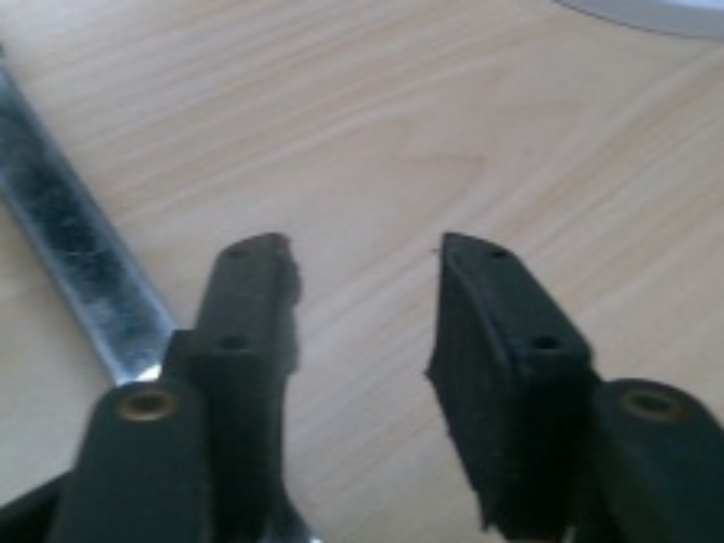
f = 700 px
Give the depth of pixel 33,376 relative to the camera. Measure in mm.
Maybe 145 mm.

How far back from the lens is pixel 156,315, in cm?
Roughly 14.4 cm.

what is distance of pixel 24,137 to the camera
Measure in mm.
It's about 154 mm away.

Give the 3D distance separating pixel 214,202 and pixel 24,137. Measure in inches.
1.9 in

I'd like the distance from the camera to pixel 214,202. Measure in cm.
Close to 17.4 cm.

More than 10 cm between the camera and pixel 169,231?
yep

